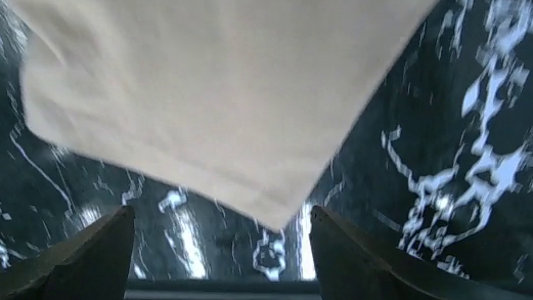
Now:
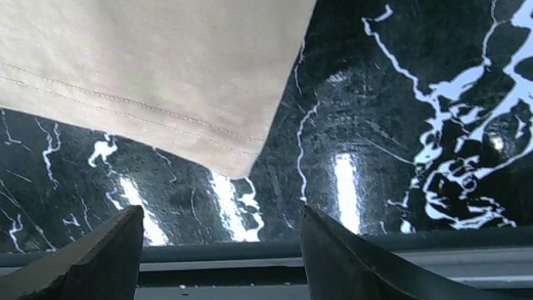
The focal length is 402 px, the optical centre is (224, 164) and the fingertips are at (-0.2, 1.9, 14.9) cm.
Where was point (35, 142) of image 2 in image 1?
[119, 188]
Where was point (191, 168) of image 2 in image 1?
[240, 220]
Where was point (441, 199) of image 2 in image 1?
[419, 254]
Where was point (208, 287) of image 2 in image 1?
out of view
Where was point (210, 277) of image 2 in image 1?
out of view
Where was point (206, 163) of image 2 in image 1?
[254, 216]
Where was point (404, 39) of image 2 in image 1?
[406, 148]
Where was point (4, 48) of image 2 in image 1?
[125, 122]
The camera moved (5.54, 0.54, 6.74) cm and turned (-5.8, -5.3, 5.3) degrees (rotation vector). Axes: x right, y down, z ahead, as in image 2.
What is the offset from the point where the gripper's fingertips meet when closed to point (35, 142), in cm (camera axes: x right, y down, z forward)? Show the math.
Match in image 1: (119, 188)
Lens distortion: small
Without the rotation = (119, 188) rotated by (5.8, 5.3, -5.3) degrees = (159, 155)
Parallax in x = 159 - 35 = 124 px
Pixels from centre = 159 - 224 = -65 px
Depth = (focal length * move right - pixels from centre * move ahead) / parallax = (402 * 5.54 - (-65) * 6.74) / 124 = (2227.08 - (-438.1)) / 124 = 2665.18 / 124 = 21.5 cm
Right of the camera = (x - centre x) * depth / focal length = (35 - 224) * 21.5 / 402 = -10.1 cm
Down from the camera = (y - centre y) * depth / focal length = (142 - 164) * 21.5 / 402 = -1.2 cm
Offset = (right, down, depth) - fingertips = (-10.1, -1.2, 21.5) - (-0.2, 1.9, 14.9) = (-9.9, -3.1, 6.6) cm
Between the fingers? no
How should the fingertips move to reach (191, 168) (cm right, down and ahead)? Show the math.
Match in image 1: (240, 220)
Lens distortion: small
Without the rotation = (240, 220) rotated by (5.8, 5.3, -5.3) degrees = (280, 176)
Parallax in x = 280 - 191 = 89 px
Pixels from centre = 280 - 224 = 56 px
Depth = (focal length * move right - pixels from centre * move ahead) / parallax = (402 * 5.54 - 56 * 6.74) / 89 = (2227.08 - 377.44) / 89 = 1849.64 / 89 = 20.8 cm
Right of the camera = (x - centre x) * depth / focal length = (191 - 224) * 20.8 / 402 = -1.7 cm
Down from the camera = (y - centre y) * depth / focal length = (168 - 164) * 20.8 / 402 = 0.2 cm
Offset = (right, down, depth) - fingertips = (-1.7, 0.2, 20.8) - (-0.2, 1.9, 14.9) = (-1.5, -1.7, 5.9) cm
Between the fingers? no
